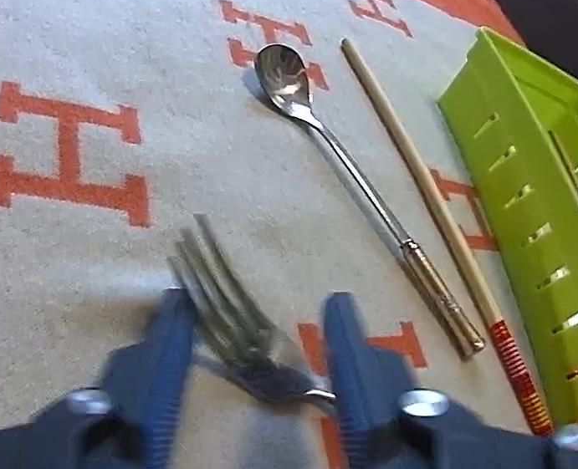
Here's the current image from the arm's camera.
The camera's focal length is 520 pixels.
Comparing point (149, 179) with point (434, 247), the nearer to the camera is point (149, 179).
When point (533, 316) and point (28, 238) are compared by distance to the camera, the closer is point (28, 238).
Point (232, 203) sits 16cm from the camera.
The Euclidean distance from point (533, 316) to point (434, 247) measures 6cm.
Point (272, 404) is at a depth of 13cm.
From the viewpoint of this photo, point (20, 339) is 11cm away.
